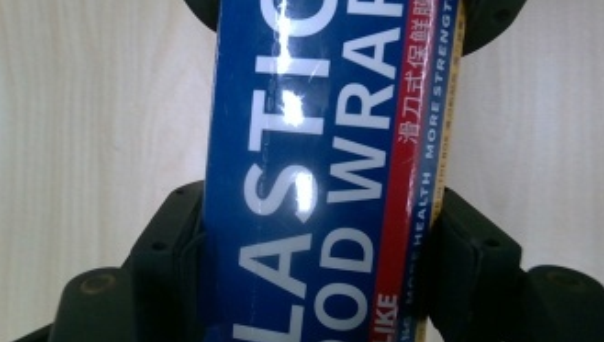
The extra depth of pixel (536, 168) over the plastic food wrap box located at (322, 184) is 15.7 centimetres.
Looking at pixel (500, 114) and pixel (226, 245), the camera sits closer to pixel (226, 245).
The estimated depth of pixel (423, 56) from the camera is 6.4 centimetres.
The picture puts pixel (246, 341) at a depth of 6.9 centimetres.
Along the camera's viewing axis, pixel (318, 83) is 6.4 centimetres out.
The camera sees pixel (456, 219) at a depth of 7.6 centimetres.
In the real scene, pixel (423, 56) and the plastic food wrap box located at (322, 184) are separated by 2.5 centimetres, point to point.
